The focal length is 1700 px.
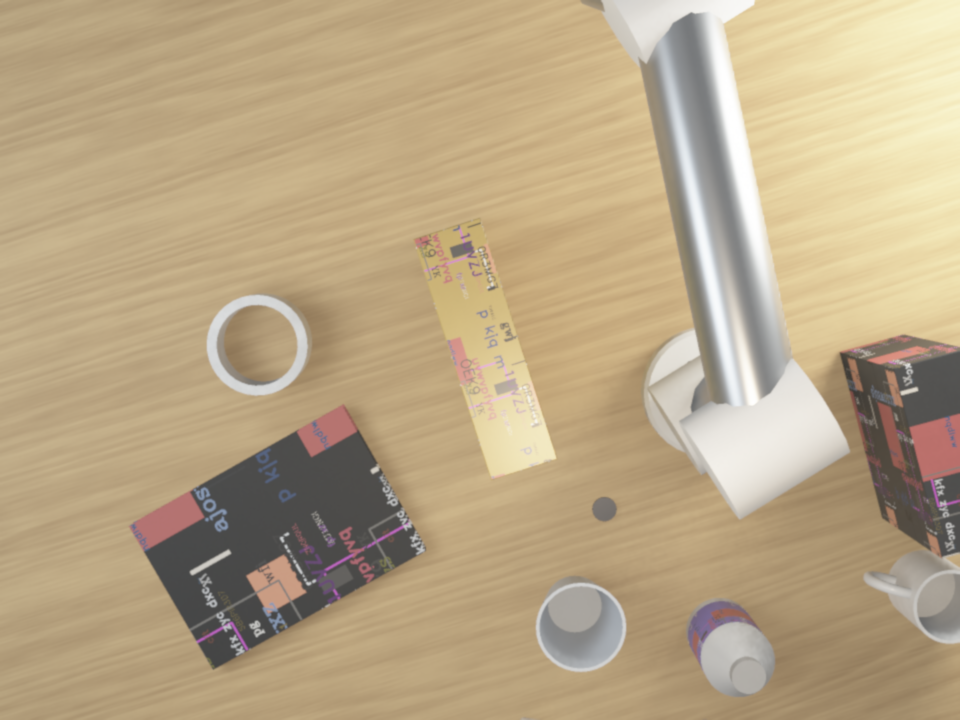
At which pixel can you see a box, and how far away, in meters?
(485,348), 1.342 meters

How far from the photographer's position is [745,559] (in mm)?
1653

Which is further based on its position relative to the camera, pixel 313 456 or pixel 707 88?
pixel 313 456

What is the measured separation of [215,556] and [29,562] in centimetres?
18.5

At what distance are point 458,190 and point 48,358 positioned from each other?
426 millimetres

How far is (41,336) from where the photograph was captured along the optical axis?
1.633 meters

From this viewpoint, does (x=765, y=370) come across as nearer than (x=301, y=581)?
Yes

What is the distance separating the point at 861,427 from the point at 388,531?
465mm

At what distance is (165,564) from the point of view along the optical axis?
1630mm

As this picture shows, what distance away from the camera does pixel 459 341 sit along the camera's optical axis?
1.342 m

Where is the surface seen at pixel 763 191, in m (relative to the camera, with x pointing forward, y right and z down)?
(1.628, 0.272, -0.162)

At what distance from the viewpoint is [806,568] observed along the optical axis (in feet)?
5.428

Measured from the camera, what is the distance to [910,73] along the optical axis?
162.1 cm

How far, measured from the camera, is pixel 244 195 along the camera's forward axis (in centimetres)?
162.5

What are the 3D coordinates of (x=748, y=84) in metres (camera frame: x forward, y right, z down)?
(1.620, 0.256, -0.263)

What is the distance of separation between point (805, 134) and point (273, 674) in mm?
733

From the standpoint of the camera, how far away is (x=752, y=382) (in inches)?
51.86
